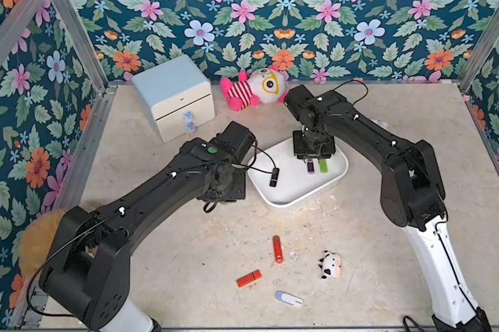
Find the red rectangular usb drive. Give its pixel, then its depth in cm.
(254, 275), 84.8 cm
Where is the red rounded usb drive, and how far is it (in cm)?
(276, 240), 90.1 cm
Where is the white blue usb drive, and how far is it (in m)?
(280, 294), 0.823 m
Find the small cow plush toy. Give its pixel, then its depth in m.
(330, 263), 0.846 m
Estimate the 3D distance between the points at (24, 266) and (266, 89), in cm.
71.0
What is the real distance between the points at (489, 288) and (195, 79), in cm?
85.4
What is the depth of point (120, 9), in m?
1.055
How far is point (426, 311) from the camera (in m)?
0.809
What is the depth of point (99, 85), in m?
1.245
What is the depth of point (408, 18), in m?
1.092
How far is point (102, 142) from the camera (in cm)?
109.1
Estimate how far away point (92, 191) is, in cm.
99.2
